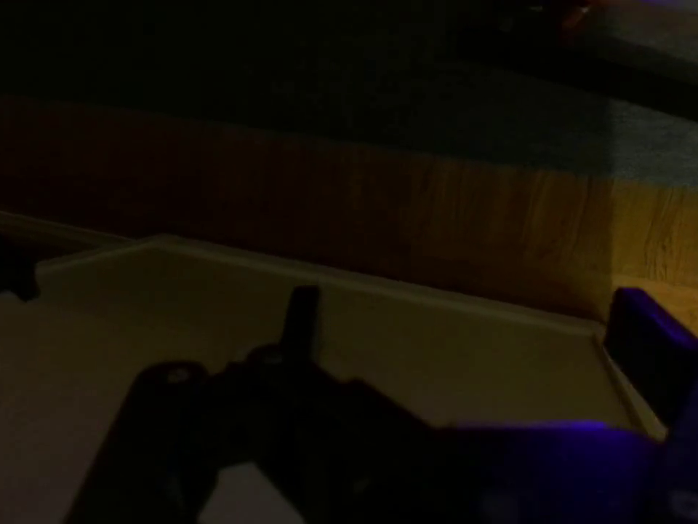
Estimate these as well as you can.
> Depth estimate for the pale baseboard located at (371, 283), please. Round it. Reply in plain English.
The depth of the pale baseboard located at (371, 283) is 1.5 m.
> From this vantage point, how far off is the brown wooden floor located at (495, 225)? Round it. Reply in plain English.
Along the camera's viewing axis, the brown wooden floor located at (495, 225) is 1.5 m out.
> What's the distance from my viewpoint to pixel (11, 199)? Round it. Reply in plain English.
The photo places pixel (11, 199) at a depth of 1.9 m.
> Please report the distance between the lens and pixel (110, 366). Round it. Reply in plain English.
Pixel (110, 366) sits 0.9 m from the camera.
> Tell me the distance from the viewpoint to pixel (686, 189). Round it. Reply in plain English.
In camera coordinates, pixel (686, 189) has a depth of 1.3 m.
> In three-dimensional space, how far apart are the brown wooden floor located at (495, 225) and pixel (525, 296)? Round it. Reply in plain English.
The distance of the brown wooden floor located at (495, 225) from pixel (525, 296) is about 0.2 m.
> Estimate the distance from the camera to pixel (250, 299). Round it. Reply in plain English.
Seen from the camera, pixel (250, 299) lies at a depth of 1.3 m.
